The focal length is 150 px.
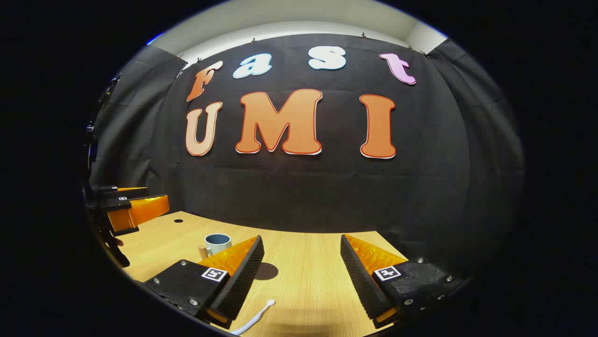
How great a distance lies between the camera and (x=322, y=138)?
53.4 centimetres

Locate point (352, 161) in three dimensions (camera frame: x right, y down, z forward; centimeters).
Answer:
(19.3, -4.7, 52.9)

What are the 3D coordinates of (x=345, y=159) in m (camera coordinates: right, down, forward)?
(0.163, -0.052, 0.534)

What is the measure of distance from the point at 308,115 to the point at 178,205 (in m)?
0.938

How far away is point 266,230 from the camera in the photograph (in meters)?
0.651

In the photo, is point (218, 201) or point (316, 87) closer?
point (316, 87)

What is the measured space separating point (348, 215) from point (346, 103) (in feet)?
1.663

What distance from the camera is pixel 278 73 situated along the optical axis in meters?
0.532

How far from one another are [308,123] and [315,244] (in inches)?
20.77

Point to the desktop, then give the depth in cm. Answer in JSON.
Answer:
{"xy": [303, 281], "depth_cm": 29.8}

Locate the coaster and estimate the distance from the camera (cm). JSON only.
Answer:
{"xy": [266, 271], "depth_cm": 33.7}

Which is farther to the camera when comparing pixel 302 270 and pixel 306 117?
pixel 306 117

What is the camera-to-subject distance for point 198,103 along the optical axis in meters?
0.613

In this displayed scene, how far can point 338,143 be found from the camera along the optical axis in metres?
0.527

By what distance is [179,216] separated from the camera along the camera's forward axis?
2.101ft

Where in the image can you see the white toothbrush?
[254,319]

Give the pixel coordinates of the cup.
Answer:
[217,243]

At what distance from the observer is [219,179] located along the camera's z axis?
0.648m

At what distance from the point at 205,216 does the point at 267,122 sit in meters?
0.667

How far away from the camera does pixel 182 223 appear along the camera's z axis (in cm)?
54.8
